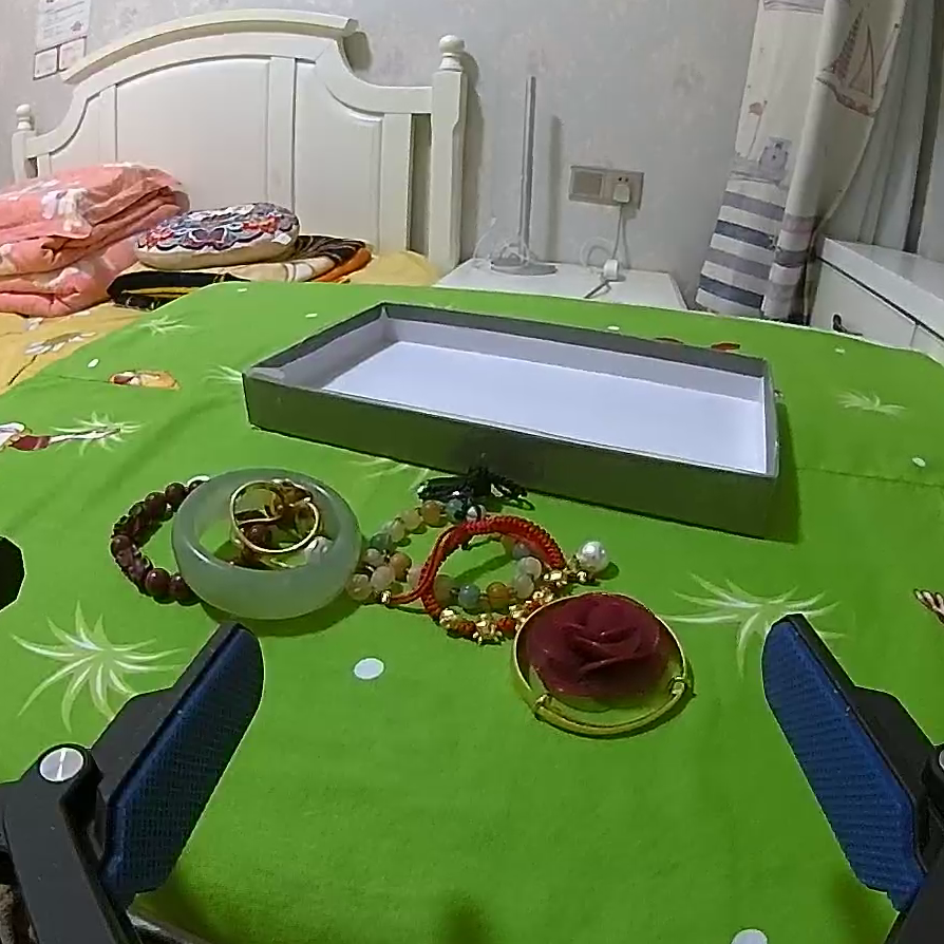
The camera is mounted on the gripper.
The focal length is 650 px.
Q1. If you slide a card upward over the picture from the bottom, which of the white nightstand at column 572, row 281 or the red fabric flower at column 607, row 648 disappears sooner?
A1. The red fabric flower

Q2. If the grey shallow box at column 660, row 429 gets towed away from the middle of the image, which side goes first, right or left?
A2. Right

